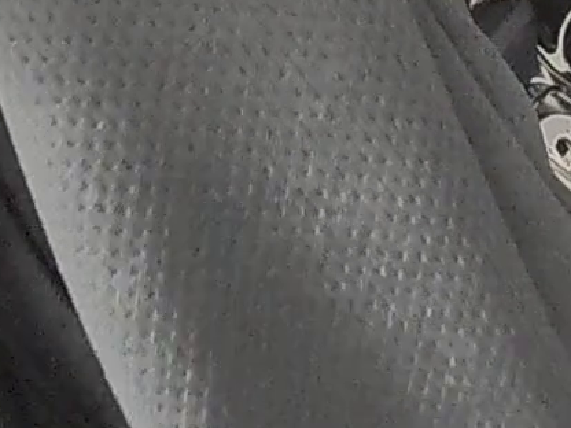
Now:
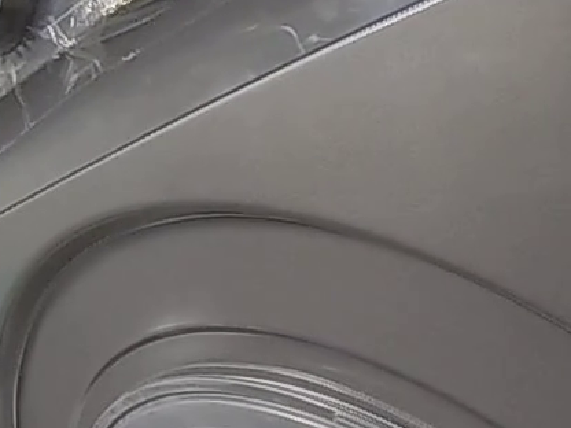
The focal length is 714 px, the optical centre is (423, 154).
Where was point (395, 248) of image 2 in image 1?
out of view
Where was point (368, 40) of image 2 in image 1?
out of view
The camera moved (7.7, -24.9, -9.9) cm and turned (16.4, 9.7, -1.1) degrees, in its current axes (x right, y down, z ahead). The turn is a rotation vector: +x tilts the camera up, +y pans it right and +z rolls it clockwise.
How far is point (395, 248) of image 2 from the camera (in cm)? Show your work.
In image 1: out of view, so can't triangulate
Depth by eye: about 20.4 cm
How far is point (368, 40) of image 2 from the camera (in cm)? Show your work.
In image 1: out of view, so can't triangulate
Depth by eye: about 18.7 cm
